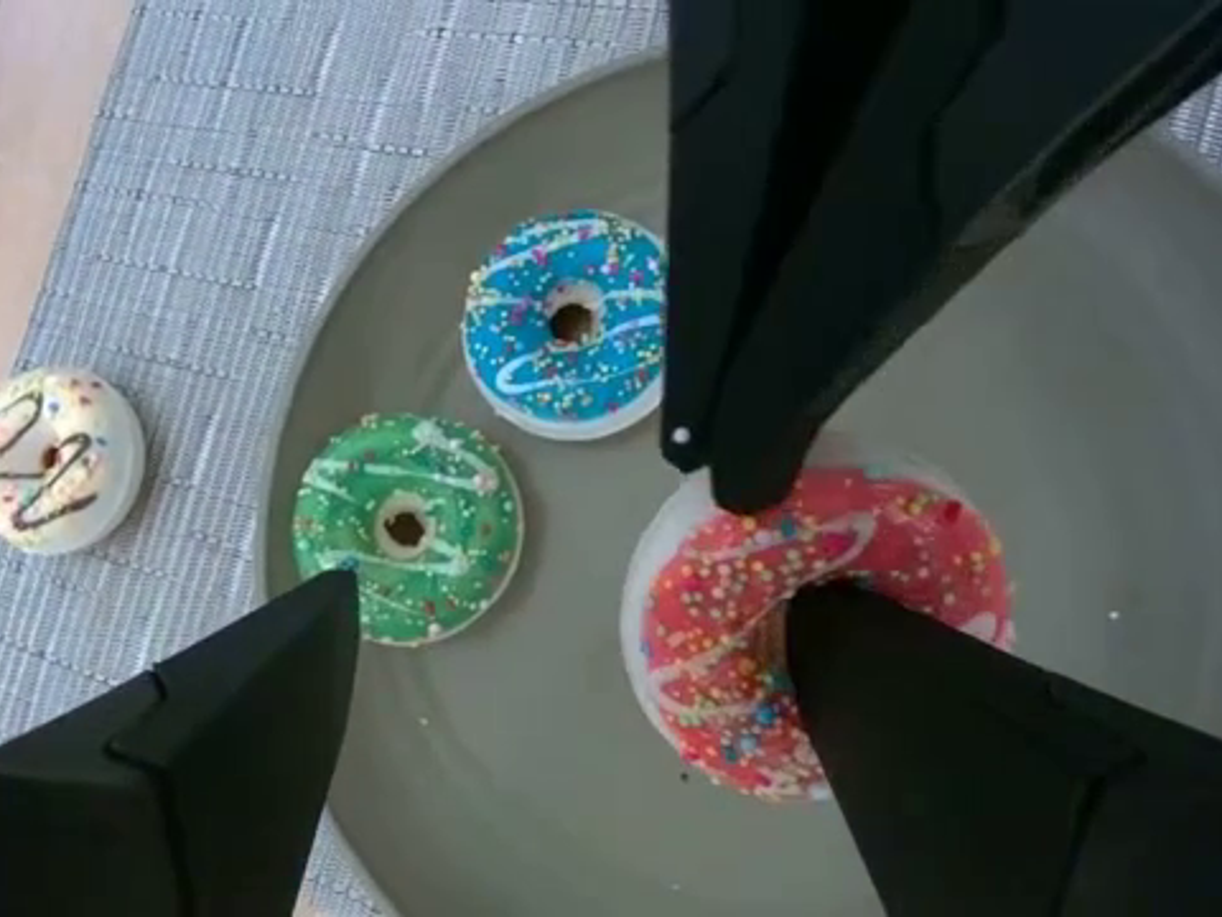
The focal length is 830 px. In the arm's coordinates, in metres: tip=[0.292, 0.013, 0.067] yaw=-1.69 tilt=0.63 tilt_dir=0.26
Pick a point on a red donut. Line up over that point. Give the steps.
Red donut: pixel (721, 615)
Spot straight below the gripper: (636, 628)
Error right in the picture ≈ 0.019 m
Error up in the picture ≈ -0.002 m
Picture right, in the arm's axes = (cos(yaw), sin(yaw)) = (cos(-1.69), sin(-1.69)) = (-0.119, -0.993)
Picture up, in the arm's axes = (-sin(yaw), cos(yaw)) = (0.993, -0.119)
Move = error right * picture right + error up * picture up = 0.019 * (-0.119, -0.993) + (-0.002) * (0.993, -0.119) = (-0.004, -0.019) m
New position = tip + move = (0.292, 0.013) + (-0.004, -0.019) = (0.288, -0.006) m
Length of the move = sqrt((-0.004)^2 + (-0.019)^2) = 0.019 m
Lined up to begin with (within 0.02 m)? 0.019 < 0.02, so yes
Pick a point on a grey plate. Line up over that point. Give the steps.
Grey plate: pixel (1185, 434)
Spot straight below the gripper: (636, 628)
Error right in the picture ≈ 0.101 m
Error up in the picture ≈ 0.032 m
Picture right, in the arm's axes = (cos(yaw), sin(yaw)) = (cos(-1.69), sin(-1.69)) = (-0.119, -0.993)
Picture up, in the arm's axes = (-sin(yaw), cos(yaw)) = (0.993, -0.119)
Move = error right * picture right + error up * picture up = 0.101 * (-0.119, -0.993) + 0.032 * (0.993, -0.119) = (0.020, -0.104) m
New position = tip + move = (0.292, 0.013) + (0.020, -0.104) = (0.312, -0.091) m
Length of the move = sqrt(0.020^2 + (-0.104)^2) = 0.106 m
Lined up to begin with (within 0.02 m)? 0.106 >= 0.02, so no
